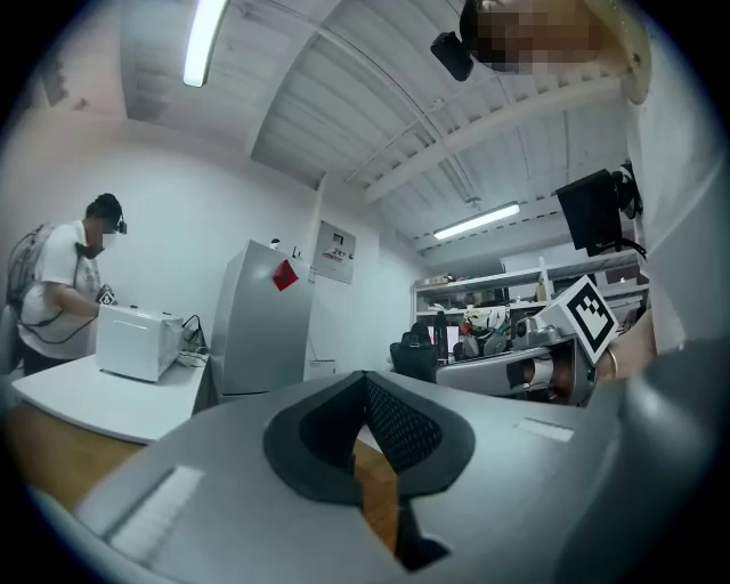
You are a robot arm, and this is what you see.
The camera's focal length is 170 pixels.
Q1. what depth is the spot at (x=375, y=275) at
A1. 213.7 cm, roughly.

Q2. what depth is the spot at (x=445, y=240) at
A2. 321.2 cm, roughly.

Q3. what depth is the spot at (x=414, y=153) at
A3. 156.8 cm, roughly.

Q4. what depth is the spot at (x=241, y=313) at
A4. 77.7 cm, roughly.

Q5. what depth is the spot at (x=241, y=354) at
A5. 75.1 cm, roughly.

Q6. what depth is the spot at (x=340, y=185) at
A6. 197.2 cm, roughly.

